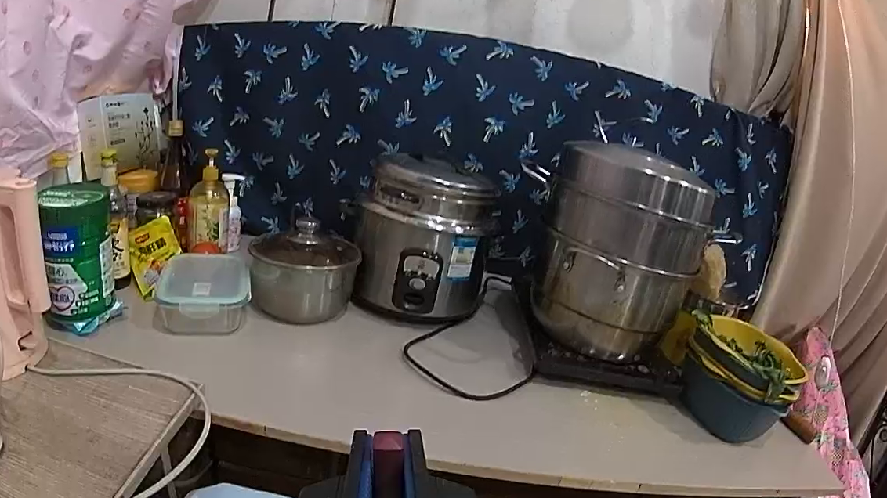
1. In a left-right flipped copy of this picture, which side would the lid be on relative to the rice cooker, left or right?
Right
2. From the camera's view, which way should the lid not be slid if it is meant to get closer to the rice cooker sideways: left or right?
Left
